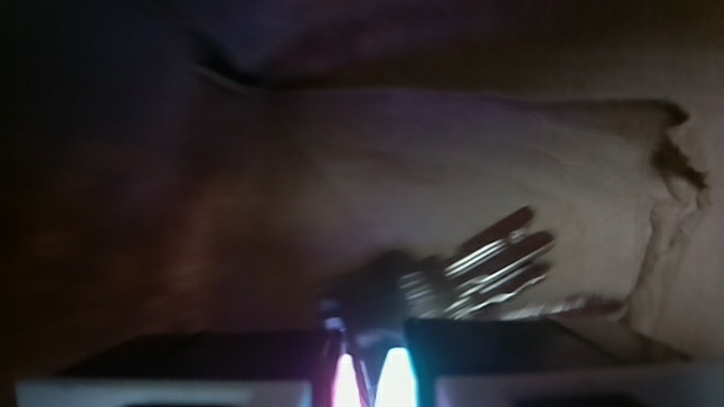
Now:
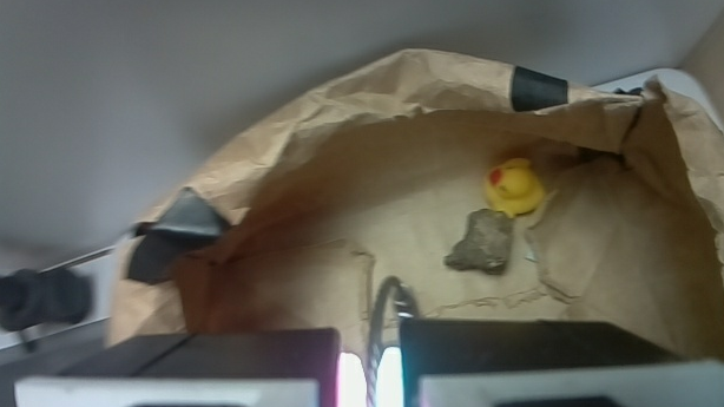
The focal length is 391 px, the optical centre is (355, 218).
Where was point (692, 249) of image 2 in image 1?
out of view
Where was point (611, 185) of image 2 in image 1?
out of view
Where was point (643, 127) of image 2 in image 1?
out of view
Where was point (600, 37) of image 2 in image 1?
out of view
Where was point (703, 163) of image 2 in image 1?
out of view
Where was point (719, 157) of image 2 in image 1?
out of view
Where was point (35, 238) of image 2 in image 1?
out of view
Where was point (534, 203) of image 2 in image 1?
out of view
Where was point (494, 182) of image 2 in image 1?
out of view
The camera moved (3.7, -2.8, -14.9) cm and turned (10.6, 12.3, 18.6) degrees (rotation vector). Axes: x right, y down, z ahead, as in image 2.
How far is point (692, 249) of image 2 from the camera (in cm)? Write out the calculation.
In image 1: out of view, so can't triangulate
Depth ≈ 18.5 cm
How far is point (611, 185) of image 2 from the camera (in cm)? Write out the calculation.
In image 1: out of view, so can't triangulate
Depth ≈ 21.3 cm
